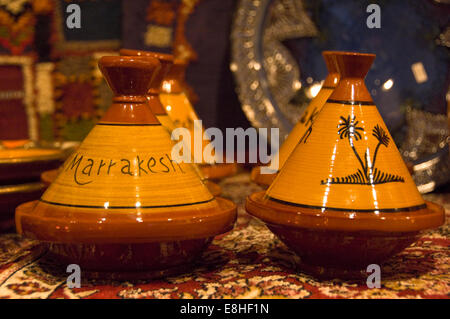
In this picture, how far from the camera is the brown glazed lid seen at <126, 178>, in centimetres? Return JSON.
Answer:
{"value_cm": 78.3}
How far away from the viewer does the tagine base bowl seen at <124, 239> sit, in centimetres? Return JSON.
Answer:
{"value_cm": 75.3}
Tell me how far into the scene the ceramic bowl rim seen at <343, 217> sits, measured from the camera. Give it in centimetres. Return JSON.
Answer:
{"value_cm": 75.8}
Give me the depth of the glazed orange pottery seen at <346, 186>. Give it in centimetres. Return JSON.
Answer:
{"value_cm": 78.1}
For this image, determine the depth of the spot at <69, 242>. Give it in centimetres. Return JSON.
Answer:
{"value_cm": 76.0}
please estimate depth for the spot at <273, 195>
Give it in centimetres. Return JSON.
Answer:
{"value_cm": 81.5}
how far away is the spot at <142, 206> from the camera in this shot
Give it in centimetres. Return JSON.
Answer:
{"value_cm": 77.0}
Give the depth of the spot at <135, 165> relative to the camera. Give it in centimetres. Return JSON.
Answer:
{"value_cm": 79.1}
